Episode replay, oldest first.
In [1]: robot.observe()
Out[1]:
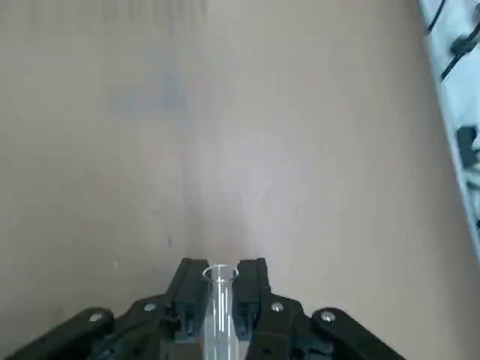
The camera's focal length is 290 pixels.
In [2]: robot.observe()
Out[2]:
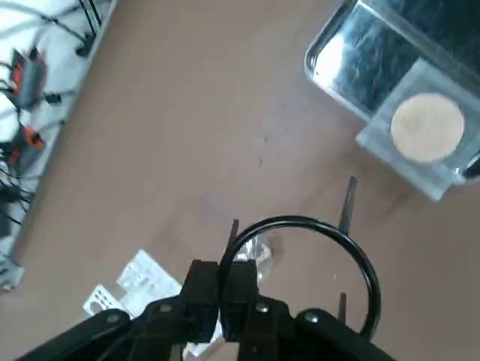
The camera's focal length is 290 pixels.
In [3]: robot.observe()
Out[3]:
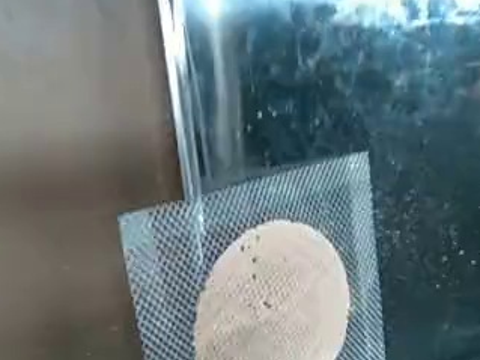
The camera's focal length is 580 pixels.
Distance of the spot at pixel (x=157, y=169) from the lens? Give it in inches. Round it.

9

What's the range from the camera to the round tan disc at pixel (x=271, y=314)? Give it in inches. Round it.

9

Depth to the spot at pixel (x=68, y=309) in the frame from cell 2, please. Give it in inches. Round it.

26

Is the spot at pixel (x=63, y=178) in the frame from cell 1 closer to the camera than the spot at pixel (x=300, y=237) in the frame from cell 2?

Yes.

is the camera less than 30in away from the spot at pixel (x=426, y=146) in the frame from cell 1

Yes.

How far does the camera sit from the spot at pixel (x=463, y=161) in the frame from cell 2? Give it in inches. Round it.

14

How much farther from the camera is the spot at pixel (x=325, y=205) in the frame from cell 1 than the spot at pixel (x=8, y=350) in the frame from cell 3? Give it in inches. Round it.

3

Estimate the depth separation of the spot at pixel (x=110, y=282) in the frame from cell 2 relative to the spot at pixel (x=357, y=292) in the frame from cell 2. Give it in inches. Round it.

6

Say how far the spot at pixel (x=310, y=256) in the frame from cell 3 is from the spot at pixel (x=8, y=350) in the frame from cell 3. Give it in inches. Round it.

5

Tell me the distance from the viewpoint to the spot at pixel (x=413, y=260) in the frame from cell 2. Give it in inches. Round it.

16

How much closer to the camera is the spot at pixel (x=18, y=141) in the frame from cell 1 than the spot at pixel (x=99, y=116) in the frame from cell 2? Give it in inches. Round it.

8

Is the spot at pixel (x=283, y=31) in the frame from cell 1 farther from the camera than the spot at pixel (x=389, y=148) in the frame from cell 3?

Yes.

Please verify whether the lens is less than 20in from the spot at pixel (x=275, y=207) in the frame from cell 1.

Yes.

